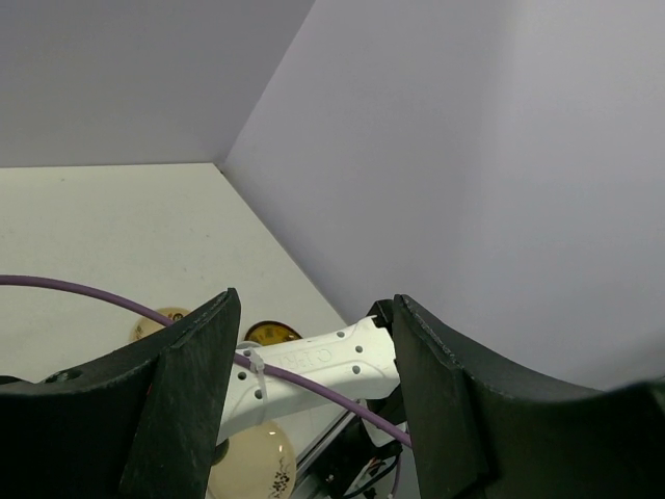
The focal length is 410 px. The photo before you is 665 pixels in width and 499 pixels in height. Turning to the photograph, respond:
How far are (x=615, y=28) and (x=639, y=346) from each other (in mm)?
539

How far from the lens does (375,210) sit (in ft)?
3.071

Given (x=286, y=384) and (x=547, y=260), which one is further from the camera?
(x=547, y=260)

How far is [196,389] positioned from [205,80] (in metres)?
0.893

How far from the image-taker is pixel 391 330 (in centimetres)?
38.5

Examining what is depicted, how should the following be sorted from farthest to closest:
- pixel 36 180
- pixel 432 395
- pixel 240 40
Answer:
pixel 240 40
pixel 36 180
pixel 432 395

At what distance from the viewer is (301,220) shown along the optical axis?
1.052m

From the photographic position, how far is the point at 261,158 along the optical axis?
1.079m

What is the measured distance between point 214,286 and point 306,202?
0.334 meters

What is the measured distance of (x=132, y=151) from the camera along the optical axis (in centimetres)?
88.4

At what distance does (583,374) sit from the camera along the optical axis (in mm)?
774

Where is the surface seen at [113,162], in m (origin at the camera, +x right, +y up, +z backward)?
(-0.470, 0.194, -0.873)

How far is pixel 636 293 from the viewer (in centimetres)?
70.2

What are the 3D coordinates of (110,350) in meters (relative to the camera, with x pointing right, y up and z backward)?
(-0.332, -0.148, -0.607)

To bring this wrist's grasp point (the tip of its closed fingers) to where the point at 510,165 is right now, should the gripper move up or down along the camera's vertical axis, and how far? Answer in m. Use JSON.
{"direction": "up", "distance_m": 0.182}

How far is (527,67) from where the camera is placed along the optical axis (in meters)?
0.719

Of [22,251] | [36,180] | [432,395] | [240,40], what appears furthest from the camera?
[240,40]

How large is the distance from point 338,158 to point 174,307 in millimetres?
494

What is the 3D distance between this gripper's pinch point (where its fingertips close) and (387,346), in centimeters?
23.3

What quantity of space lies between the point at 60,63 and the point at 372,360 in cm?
67.3

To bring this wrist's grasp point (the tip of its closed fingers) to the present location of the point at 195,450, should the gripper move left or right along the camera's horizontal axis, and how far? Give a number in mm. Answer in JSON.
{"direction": "left", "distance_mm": 29}

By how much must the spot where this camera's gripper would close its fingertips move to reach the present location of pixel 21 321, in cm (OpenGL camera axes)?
(-42.6, -7.9, -41.1)

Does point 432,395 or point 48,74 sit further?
point 48,74

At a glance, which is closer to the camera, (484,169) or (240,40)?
(484,169)

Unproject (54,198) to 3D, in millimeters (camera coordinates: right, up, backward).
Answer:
(-501, 98, -730)

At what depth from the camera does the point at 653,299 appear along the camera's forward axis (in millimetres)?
691

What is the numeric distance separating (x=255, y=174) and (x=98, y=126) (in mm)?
408
